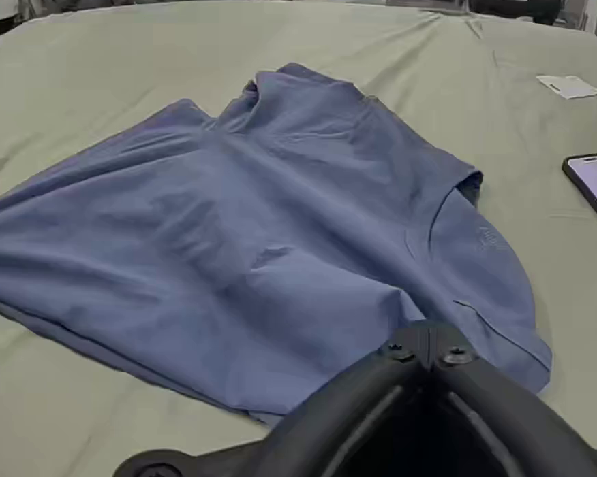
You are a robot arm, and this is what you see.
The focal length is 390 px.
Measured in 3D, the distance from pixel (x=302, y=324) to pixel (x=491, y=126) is 33.9 cm.
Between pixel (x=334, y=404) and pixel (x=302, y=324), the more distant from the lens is pixel (x=302, y=324).
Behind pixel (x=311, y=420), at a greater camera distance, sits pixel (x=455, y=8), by 262.9 cm.
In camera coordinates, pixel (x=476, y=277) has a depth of 24.1 cm.
